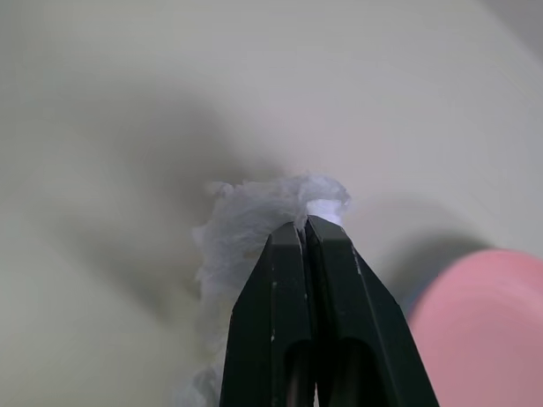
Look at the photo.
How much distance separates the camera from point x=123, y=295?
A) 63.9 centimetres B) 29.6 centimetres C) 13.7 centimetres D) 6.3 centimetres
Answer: C)
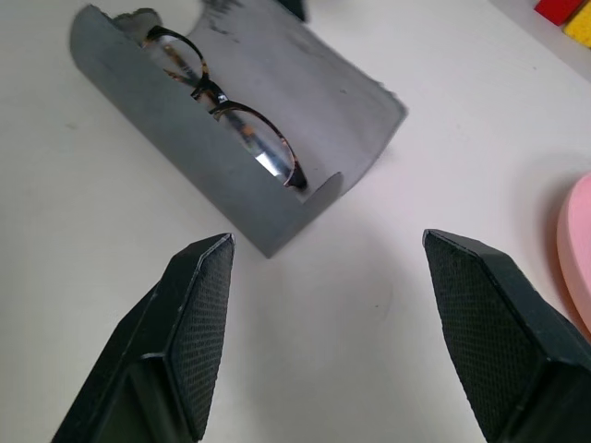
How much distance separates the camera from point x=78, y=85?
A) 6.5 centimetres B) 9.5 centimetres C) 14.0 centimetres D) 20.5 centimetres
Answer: D)
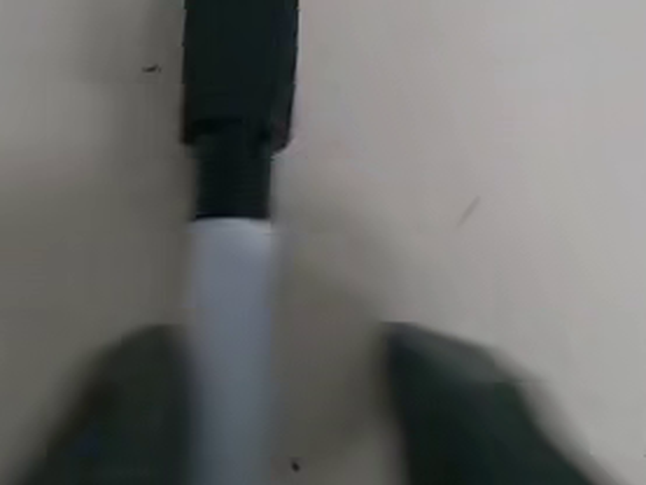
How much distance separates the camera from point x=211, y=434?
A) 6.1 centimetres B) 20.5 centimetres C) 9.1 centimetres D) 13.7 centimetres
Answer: C)
